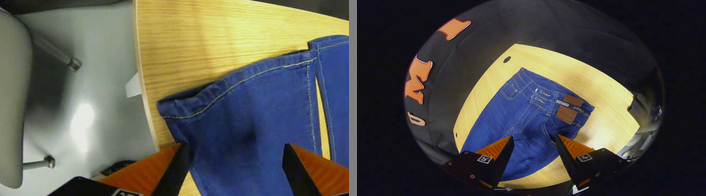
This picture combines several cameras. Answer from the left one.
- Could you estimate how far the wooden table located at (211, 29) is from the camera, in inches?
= 7.7
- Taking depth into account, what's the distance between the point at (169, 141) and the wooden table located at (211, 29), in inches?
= 5.2
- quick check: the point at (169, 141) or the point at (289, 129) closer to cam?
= point at (169, 141)
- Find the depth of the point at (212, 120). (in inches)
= 7.2
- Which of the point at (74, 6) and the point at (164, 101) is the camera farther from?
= point at (74, 6)
